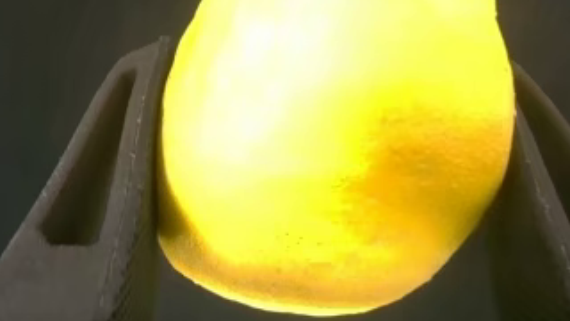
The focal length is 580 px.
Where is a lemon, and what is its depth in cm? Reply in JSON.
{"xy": [335, 132], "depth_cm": 8.4}
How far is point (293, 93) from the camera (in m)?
0.085
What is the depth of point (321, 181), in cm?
8.6
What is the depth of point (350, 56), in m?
0.084
